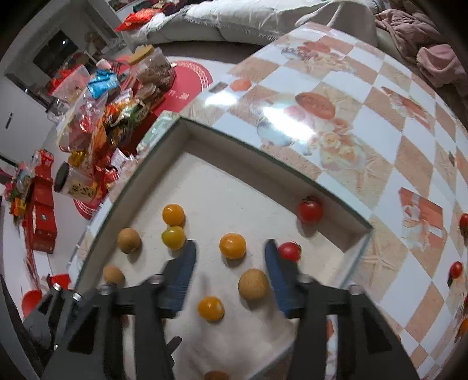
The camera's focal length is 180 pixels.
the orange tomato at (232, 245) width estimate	0.9 inches.
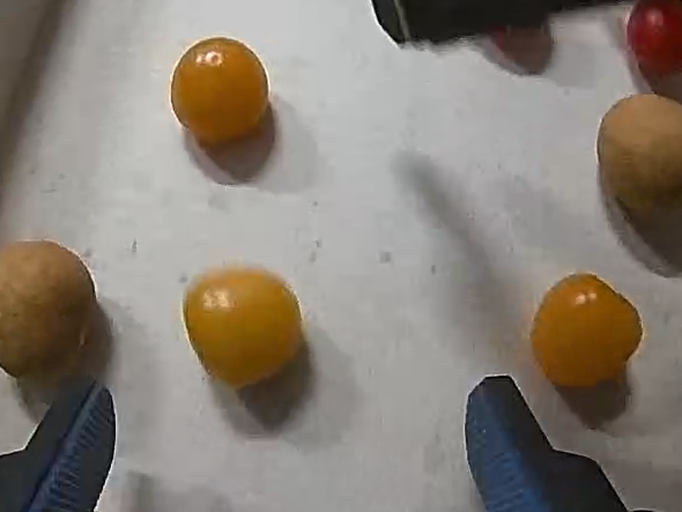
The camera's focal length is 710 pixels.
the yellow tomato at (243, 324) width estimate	0.9 inches.
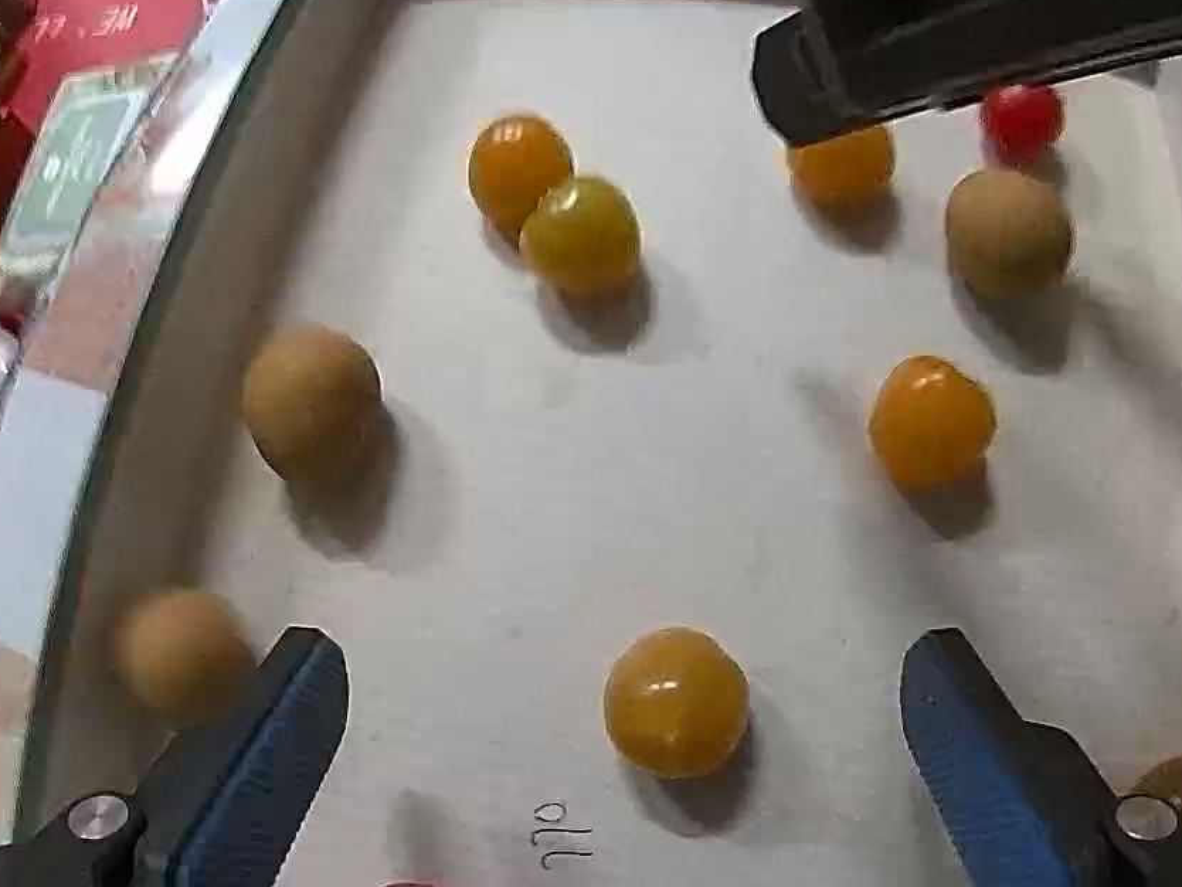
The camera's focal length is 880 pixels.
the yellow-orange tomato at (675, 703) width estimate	0.9 inches.
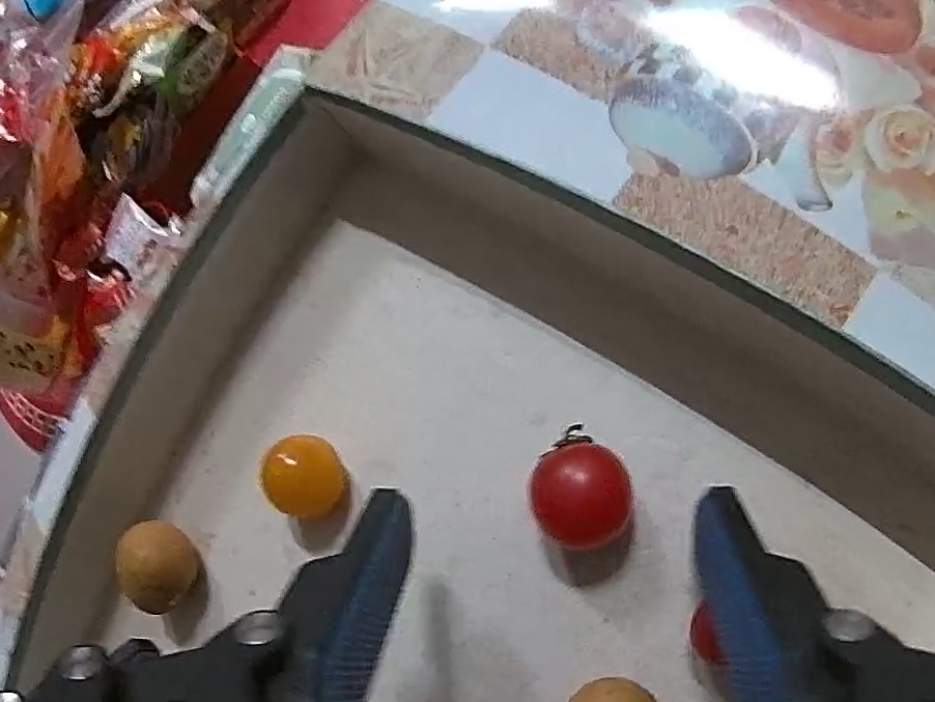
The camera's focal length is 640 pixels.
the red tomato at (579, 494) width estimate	0.9 inches.
